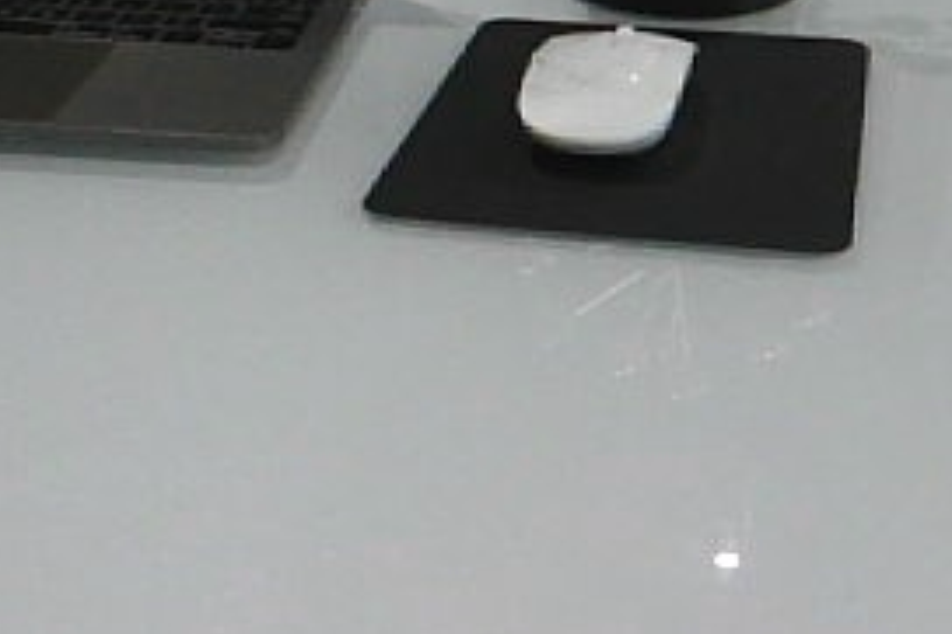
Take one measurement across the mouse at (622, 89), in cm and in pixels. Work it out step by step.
Actual span ~ 5.8 cm
Edge pixels: (519, 89), (680, 89)
Span in the image = 680 - 519 = 161 px
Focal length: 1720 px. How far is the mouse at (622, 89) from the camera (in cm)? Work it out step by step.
Depth = focal length * actual span / span in the image = 1720 * 5.8 / 161 = 62.0 cm
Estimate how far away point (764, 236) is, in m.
0.561
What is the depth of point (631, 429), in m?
0.464
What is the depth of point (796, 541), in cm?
42.0
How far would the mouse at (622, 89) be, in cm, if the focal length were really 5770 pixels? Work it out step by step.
Depth = focal length * actual span / span in the image = 5770 * 5.8 / 161 = 207.9 cm
